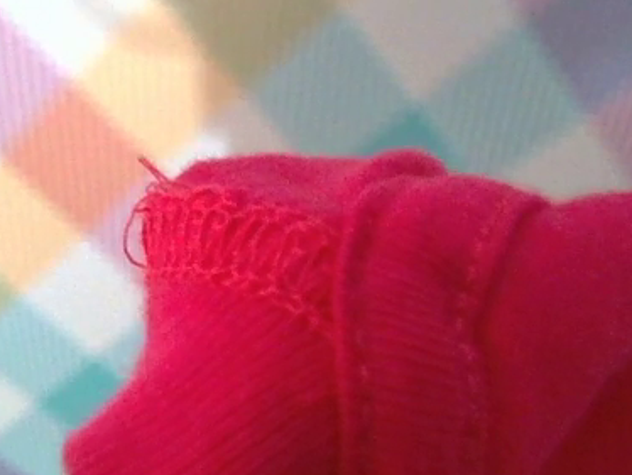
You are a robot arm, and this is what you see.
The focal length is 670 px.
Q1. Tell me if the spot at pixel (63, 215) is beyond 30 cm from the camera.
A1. yes

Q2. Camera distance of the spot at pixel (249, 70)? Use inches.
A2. 18.9 in from the camera.

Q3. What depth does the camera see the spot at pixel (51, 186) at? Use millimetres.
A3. 512 mm from the camera.

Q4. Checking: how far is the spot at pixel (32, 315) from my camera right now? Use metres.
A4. Around 0.562 m.

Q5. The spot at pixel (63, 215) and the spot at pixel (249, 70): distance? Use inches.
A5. Around 7.4 in, point to point.

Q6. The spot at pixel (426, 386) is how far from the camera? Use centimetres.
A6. Its depth is about 6.5 cm.

